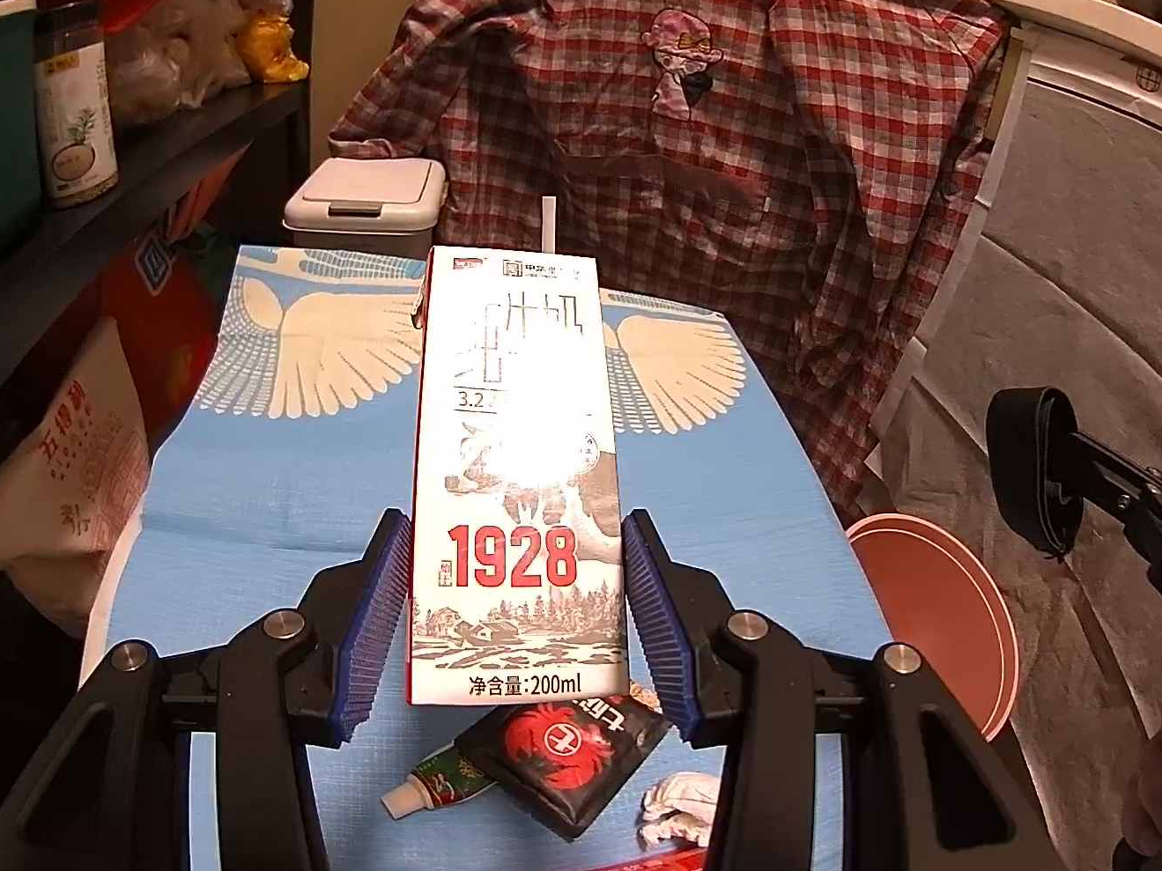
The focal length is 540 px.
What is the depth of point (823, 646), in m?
0.263
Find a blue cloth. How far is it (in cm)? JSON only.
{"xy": [307, 462], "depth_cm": 32.9}
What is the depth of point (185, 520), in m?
0.272
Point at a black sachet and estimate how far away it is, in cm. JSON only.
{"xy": [566, 759], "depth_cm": 20.5}
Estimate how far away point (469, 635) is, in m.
0.105
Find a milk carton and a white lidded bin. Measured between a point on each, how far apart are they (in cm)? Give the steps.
Milk carton: pixel (519, 471), depth: about 12.4 cm
White lidded bin: pixel (368, 202), depth: about 61.8 cm
Gap in the image plane: about 30.4 cm
Depth gap = 61.8 - 12.4 = 49.4 cm
Distance = sqrt(gap in the image plane^2 + depth gap^2) = sqrt(30.4^2 + 49.4^2) = 58.0 cm
